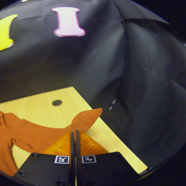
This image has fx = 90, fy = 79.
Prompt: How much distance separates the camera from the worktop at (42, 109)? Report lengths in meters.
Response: 0.359 m.

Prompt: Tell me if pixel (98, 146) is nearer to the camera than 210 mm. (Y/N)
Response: Y.

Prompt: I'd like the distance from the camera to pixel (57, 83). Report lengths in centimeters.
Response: 51.2 cm.

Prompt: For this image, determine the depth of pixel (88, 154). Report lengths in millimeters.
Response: 69 mm.

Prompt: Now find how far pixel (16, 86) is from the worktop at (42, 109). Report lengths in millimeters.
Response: 241 mm.

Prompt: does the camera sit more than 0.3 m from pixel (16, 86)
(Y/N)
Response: Y.

